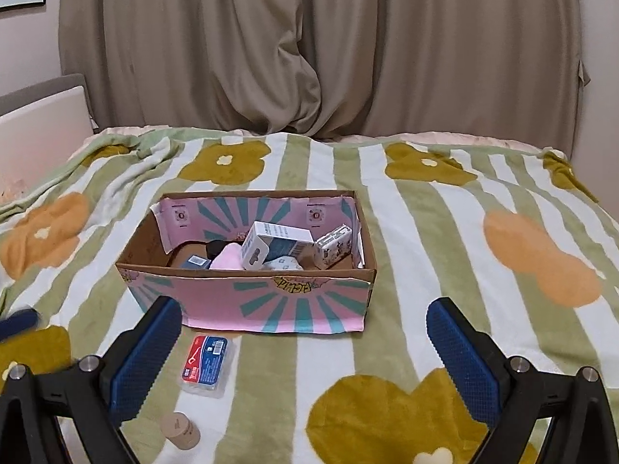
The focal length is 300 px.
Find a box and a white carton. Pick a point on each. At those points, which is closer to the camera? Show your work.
Box: pixel (305, 302), depth ≈ 32.7 cm
White carton: pixel (267, 241), depth ≈ 38.3 cm
Comparison: 32.7 < 38.3
Closer to the camera: box
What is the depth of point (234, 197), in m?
0.45
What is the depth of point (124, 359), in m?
0.07
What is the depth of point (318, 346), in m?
0.34
